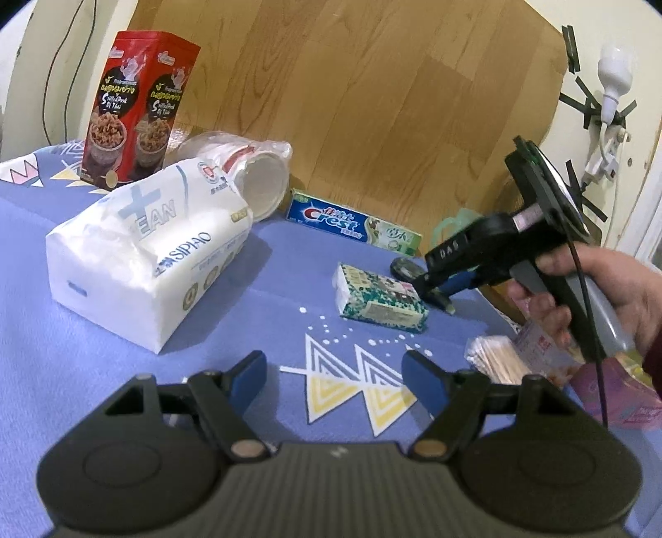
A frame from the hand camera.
> Would the small tissue pack near x=380, y=298 lead if the small tissue pack near x=380, y=298 and the big tissue pack near x=145, y=256 got reeled in toward the camera together?
(1) no
(2) yes
1
> Hauling the small tissue pack near x=380, y=298 over to the big tissue pack near x=145, y=256, which side of the small tissue pack near x=380, y=298 is the leading side, left or right?
(1) left
(2) right
1
> If you cut the photo vertically between the small tissue pack near x=380, y=298 and the big tissue pack near x=145, y=256, would the big tissue pack near x=145, y=256 be on the left-hand piece?
(1) yes
(2) no
1
